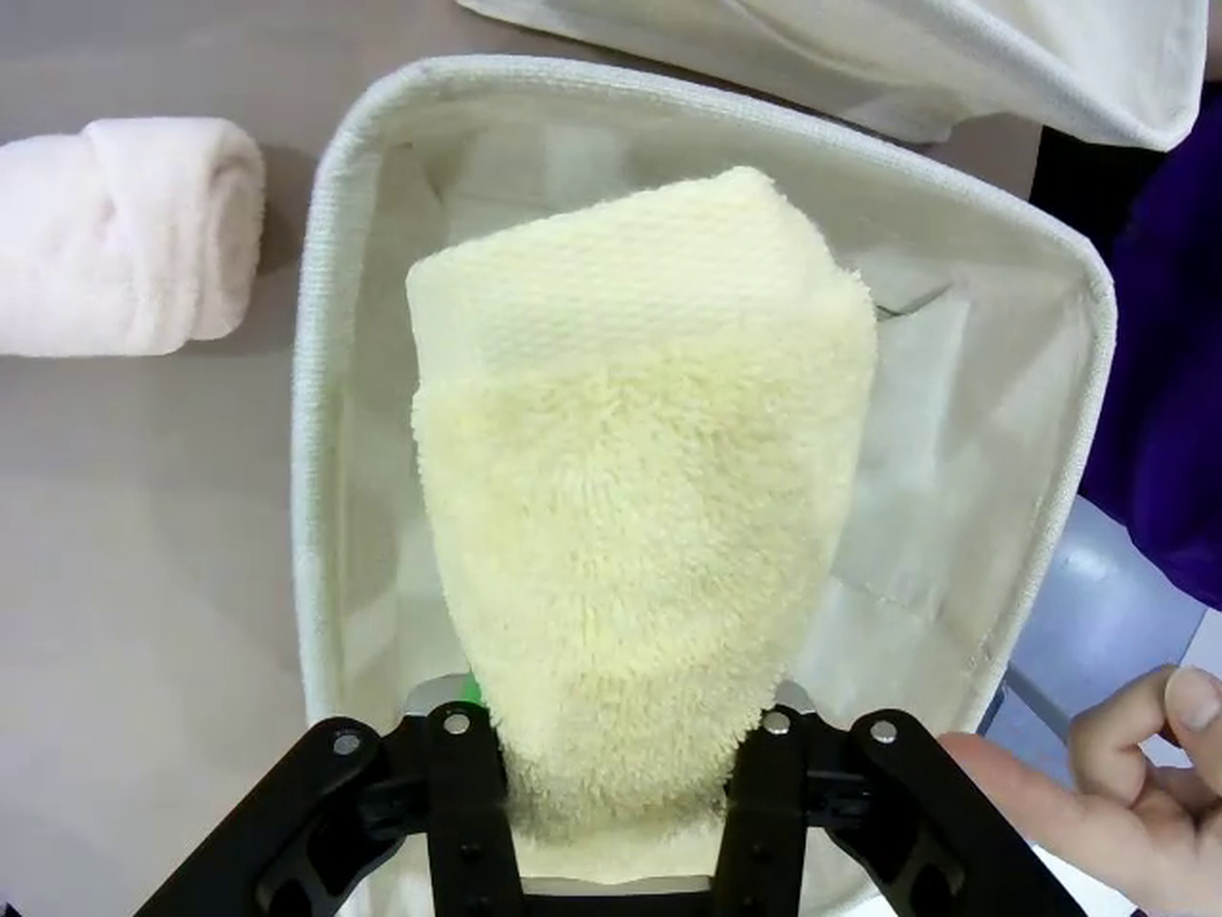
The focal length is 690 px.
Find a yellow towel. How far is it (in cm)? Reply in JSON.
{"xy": [646, 363], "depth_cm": 8.7}
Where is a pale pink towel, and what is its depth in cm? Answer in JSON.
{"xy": [128, 218], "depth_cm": 14.3}
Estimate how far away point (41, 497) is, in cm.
22.2
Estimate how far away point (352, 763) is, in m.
0.09
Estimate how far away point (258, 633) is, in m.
0.27
